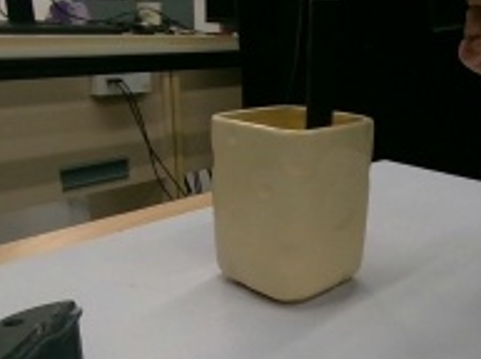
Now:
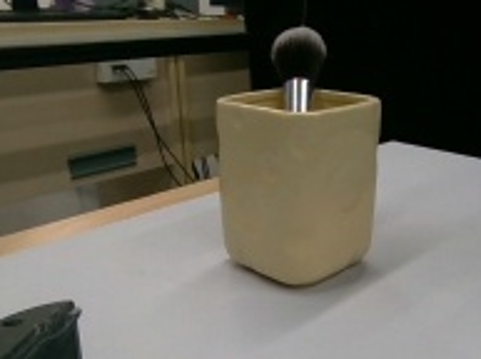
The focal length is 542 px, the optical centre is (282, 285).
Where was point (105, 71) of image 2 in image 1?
[100, 84]
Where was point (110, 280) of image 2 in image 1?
[101, 292]
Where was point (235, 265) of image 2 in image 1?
[227, 280]
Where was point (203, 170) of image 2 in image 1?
[195, 185]
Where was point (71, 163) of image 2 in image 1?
[62, 174]
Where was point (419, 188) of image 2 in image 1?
[410, 207]
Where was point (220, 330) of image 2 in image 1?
[211, 344]
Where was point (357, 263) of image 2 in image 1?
[348, 280]
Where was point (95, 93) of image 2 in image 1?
[89, 106]
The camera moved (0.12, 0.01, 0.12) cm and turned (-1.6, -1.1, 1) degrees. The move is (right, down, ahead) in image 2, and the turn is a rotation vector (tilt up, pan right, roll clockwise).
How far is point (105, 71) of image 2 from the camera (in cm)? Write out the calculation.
Same point in image 1: (100, 84)
Lens distortion: small
With the camera's turn undone = (100, 84) rotated by (1.6, 1.1, -1) degrees = (106, 71)
Shift in x = 106 − 105 = 1 px, too small to triangulate
Depth ≈ 143.6 cm
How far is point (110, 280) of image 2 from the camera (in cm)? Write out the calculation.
Same point in image 1: (101, 292)
Lens distortion: small
With the camera's turn undone = (101, 292) rotated by (1.6, 1.1, -1) degrees = (113, 280)
Shift in x = 113 − 110 = 3 px, too small to triangulate
Depth ≈ 36.0 cm
